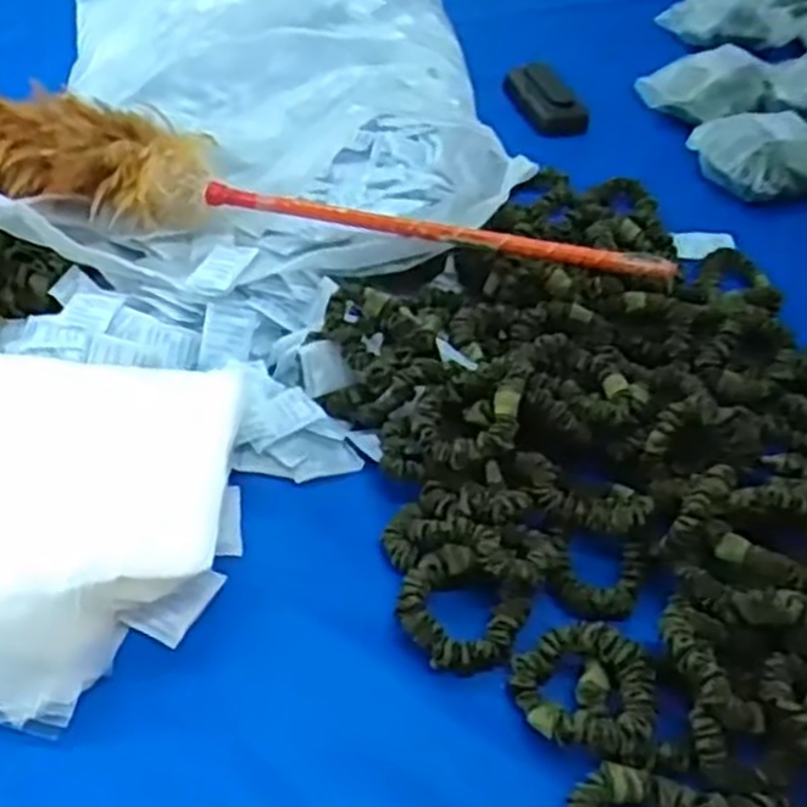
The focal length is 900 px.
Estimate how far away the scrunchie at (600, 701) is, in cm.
41.5
